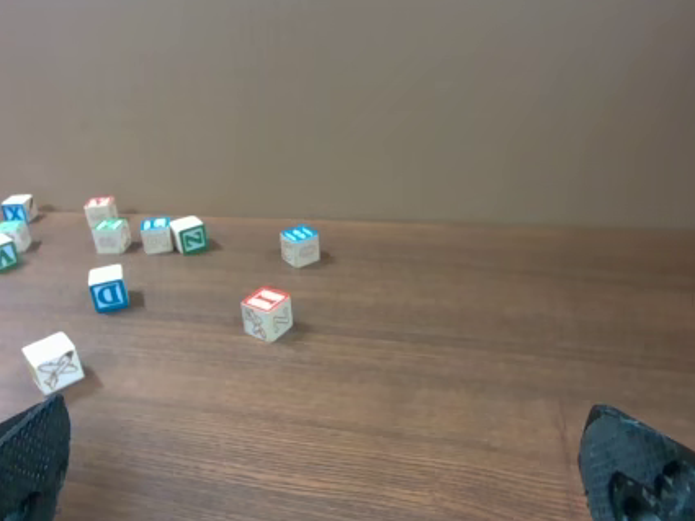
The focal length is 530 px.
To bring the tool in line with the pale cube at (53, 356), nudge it left.
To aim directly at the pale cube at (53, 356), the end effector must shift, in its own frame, down.
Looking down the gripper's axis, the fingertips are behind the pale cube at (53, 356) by 232 millimeters.
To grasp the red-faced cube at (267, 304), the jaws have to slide left.
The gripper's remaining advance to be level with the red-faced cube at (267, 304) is 286 millimeters.
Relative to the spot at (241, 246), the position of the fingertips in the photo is lower.
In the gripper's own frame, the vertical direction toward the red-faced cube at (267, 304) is down.
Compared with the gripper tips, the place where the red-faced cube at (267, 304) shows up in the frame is higher.
